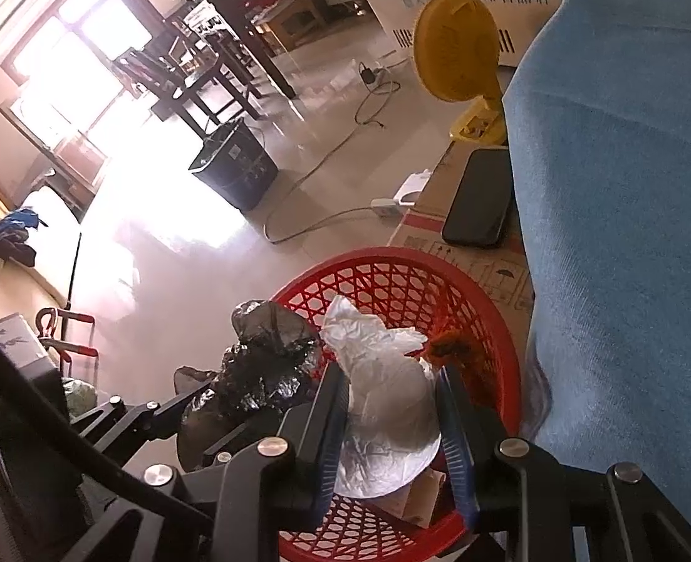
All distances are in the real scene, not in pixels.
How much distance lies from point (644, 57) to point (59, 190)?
16.752ft

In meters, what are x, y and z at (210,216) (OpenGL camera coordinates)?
(-0.667, 0.312, -1.791)

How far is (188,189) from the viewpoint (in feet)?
7.071

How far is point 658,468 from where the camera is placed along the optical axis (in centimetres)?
9.4

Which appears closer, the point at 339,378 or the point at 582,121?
the point at 339,378

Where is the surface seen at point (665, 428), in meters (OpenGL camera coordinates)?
(0.118, -0.057, -0.100)

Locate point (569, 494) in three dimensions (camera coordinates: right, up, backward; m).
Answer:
(0.044, -0.044, -0.060)

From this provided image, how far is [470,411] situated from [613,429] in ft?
0.262

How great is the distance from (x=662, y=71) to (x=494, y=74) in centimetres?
94.5

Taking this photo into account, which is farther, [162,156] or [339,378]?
[162,156]

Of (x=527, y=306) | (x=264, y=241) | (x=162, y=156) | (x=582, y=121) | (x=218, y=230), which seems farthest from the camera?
(x=162, y=156)

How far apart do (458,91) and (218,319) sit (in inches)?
43.09

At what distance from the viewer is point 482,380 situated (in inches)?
9.34

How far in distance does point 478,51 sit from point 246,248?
106.8 cm

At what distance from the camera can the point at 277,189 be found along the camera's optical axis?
5.114 ft

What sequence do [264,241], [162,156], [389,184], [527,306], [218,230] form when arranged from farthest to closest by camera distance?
[162,156]
[218,230]
[264,241]
[389,184]
[527,306]

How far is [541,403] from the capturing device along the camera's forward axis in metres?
0.182

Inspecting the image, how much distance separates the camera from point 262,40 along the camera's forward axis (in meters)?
2.771

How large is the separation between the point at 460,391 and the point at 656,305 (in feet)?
0.338

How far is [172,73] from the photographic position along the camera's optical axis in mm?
2140

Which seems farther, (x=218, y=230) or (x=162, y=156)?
(x=162, y=156)

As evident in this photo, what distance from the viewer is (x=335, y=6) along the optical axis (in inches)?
98.94

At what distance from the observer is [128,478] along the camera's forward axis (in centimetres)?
5.3
